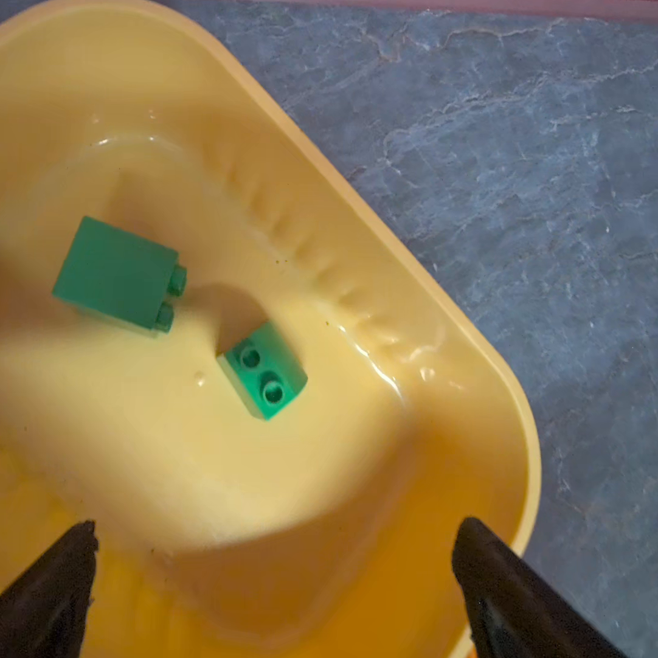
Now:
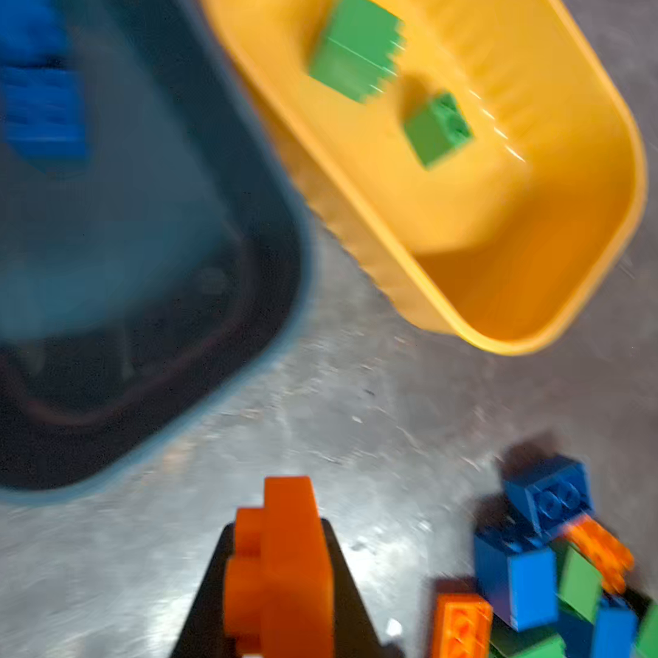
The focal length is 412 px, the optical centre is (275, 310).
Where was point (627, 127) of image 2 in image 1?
[504, 383]
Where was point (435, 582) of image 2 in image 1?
out of view
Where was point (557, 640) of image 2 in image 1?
out of view
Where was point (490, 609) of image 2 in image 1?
out of view
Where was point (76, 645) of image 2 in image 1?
out of view
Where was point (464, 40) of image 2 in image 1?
[296, 244]
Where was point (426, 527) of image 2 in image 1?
out of view
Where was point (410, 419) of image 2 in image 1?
out of view
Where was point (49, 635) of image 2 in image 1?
out of view
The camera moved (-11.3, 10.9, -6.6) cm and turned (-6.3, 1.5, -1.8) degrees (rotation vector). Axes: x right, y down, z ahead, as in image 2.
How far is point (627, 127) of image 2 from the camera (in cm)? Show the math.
Same point in image 1: (504, 383)
Lens distortion: small, but non-square pixels can throw off triangulation
Depth by eye ≈ 22.9 cm
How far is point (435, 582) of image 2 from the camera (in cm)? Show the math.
Same point in image 1: out of view, so can't triangulate
Depth by eye ≈ 26.1 cm
